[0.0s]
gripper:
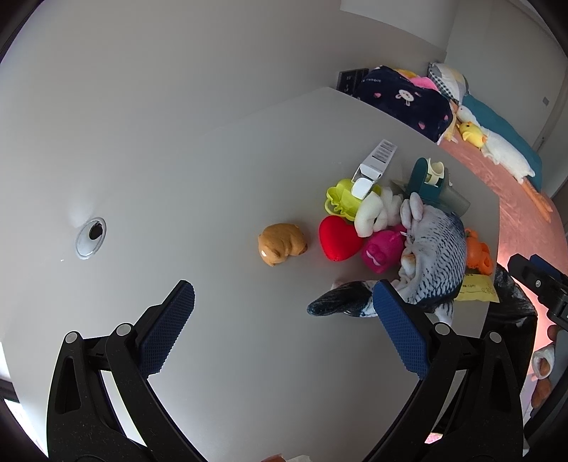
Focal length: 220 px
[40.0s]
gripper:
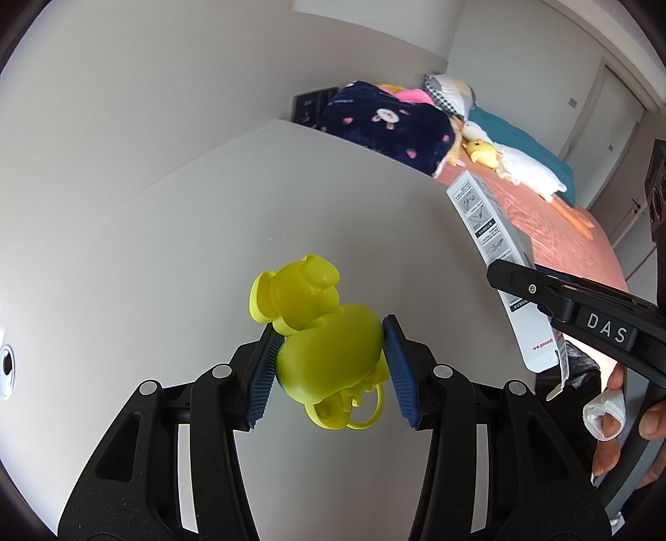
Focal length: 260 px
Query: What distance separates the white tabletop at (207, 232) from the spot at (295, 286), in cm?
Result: About 16.8cm, straight-line.
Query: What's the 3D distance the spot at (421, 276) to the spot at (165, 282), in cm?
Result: I'd say 23.2cm.
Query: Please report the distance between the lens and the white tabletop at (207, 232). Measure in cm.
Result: That's 22.5cm.
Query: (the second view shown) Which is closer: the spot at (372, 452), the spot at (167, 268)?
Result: The spot at (372, 452) is nearer the lens.
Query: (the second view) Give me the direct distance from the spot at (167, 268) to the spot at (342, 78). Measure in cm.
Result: ~59.3cm
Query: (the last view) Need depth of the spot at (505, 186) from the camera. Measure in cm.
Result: 106.4cm from the camera.
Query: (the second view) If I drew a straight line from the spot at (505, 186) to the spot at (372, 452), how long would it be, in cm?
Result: About 137.0cm, straight-line.
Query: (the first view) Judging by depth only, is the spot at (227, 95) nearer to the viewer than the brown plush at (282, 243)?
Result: no
